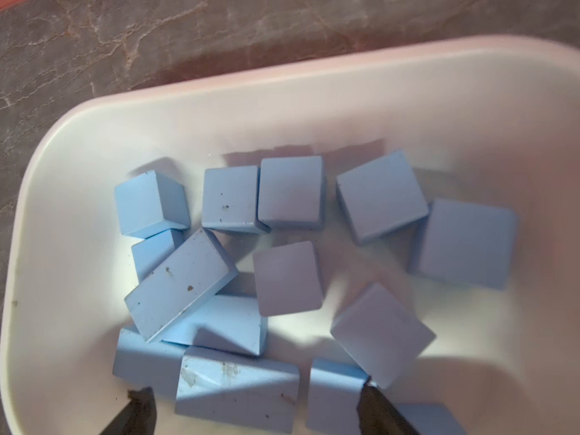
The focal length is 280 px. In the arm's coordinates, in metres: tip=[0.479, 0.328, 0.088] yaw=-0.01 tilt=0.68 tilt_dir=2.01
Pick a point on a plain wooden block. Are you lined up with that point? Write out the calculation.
Plain wooden block: at (377, 329)
Where the gripper would land if it went straight down: (289, 368)
Gap right in the image ≈ 0.041 m
Gap up in the image ≈ 0.021 m
Image right, in the arm's axes = (cos(yaw), sin(yaw)) = (cos(-0.01), sin(-0.01)) = (1.000, -0.010)
Image up, in the arm's axes = (-sin(yaw), cos(yaw)) = (0.010, 1.000)
Move = gap right * image right + gap up * image up = 0.041 * (1.000, -0.010) + 0.021 * (0.010, 1.000) = (0.041, 0.021) m
Goal = tip + move = (0.479, 0.328) + (0.041, 0.021) = (0.520, 0.349) m
Distance to move = sqrt(0.041^2 + 0.021^2) = 0.046 m
Lined up (within 0.02 m)? 0.046 >= 0.02, so no
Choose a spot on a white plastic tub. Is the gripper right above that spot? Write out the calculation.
White plastic tub: at (522, 126)
Where the gripper would land if it went straight down: (289, 368)
Gap right in the image ≈ 0.092 m
Gap up in the image ≈ 0.091 m
Image right, in the arm's axes = (cos(yaw), sin(yaw)) = (cos(-0.01), sin(-0.01)) = (1.000, -0.010)
Image up, in the arm's axes = (-sin(yaw), cos(yaw)) = (0.010, 1.000)
Move = gap right * image right + gap up * image up = 0.092 * (1.000, -0.010) + 0.091 * (0.010, 1.000) = (0.093, 0.090) m
Goal = tip + move = (0.479, 0.328) + (0.093, 0.090) = (0.572, 0.418) m
Distance to move = sqrt(0.093^2 + 0.090^2) = 0.129 m
Lined up (within 0.02 m)? 0.129 >= 0.02, so no
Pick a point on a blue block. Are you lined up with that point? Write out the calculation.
Blue block: at (234, 390)
Where the gripper would land if it went straight down: (289, 368)
Gap right in the image ≈ -0.026 m
Gap up in the image ≈ -0.010 m
Image right, in the arm's axes = (cos(yaw), sin(yaw)) = (cos(-0.01), sin(-0.01)) = (1.000, -0.010)
Image up, in the arm's axes = (-sin(yaw), cos(yaw)) = (0.010, 1.000)
Move = gap right * image right + gap up * image up = -0.026 * (1.000, -0.010) + (-0.010) * (0.010, 1.000) = (-0.026, -0.010) m
Goal = tip + move = (0.479, 0.328) + (-0.026, -0.010) = (0.453, 0.318) m
Distance to move = sqrt((-0.026)^2 + (-0.010)^2) = 0.028 m
Lined up (within 0.02 m)? 0.028 >= 0.02, so no
